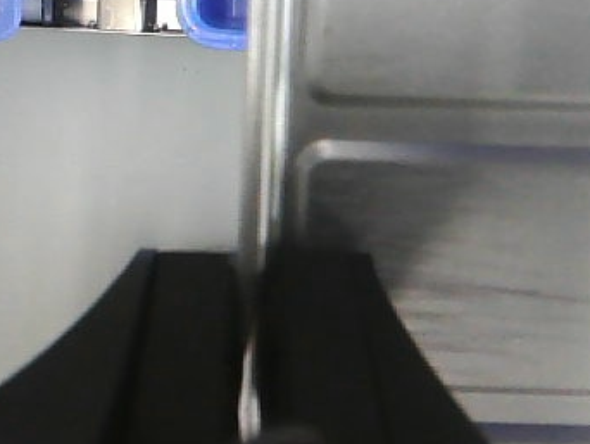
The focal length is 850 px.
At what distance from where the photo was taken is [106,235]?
95.2 centimetres

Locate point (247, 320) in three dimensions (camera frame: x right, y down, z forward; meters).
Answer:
(-0.006, 0.012, 0.108)

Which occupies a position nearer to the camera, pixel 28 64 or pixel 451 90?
pixel 451 90

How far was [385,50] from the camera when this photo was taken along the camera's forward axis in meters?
0.12

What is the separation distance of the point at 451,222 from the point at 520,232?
1.0cm

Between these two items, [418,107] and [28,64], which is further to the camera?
[28,64]

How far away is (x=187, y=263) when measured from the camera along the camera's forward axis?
110 millimetres

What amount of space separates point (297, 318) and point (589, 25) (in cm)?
6.0

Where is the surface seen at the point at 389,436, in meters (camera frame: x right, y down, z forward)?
(0.008, 0.019, 0.079)

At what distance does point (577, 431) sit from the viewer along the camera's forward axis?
0.460 ft

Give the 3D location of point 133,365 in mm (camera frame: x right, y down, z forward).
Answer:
(-16, 14, 87)

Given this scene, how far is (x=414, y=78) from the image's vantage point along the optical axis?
12.0 cm

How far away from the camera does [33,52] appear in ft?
2.88

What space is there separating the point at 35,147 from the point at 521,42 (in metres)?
0.85

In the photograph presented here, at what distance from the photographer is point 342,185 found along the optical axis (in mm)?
123

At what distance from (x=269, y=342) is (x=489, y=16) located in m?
0.06

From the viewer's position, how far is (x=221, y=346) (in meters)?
0.09

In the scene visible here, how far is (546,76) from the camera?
0.399ft

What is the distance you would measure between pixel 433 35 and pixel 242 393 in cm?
5.6

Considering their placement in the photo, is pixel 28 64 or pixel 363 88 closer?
pixel 363 88
